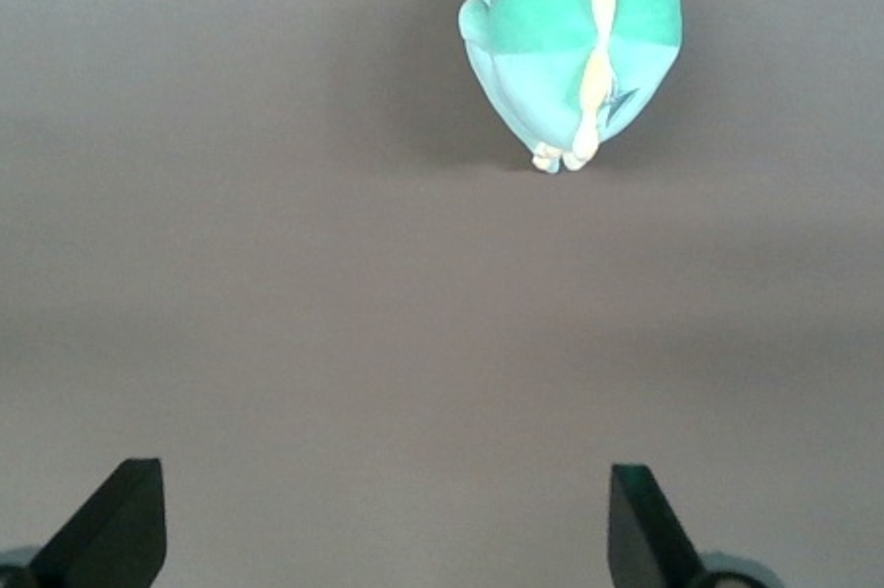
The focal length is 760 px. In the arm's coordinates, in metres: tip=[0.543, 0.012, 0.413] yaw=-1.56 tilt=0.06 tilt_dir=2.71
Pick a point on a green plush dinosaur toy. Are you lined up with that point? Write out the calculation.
Green plush dinosaur toy: pixel (571, 36)
Where the gripper would land: (438, 194)
Error right in the picture ≈ 0.073 m
Error up in the picture ≈ 0.106 m
Picture right, in the arm's axes = (cos(yaw), sin(yaw)) = (cos(-1.56), sin(-1.56)) = (0.011, -1.000)
Picture up, in the arm's axes = (-sin(yaw), cos(yaw)) = (1.000, 0.011)
Move = error right × picture right + error up × picture up = 0.073 × (0.011, -1.000) + 0.106 × (1.000, 0.011) = (0.107, -0.072) m
Target = tip + move = (0.543, 0.012) + (0.107, -0.072) = (0.650, -0.060) m
Length of the move = √(0.107² + (-0.072)²) = 0.129 m
Lined up (within 0.02 m)? 0.129 ≥ 0.02, so no
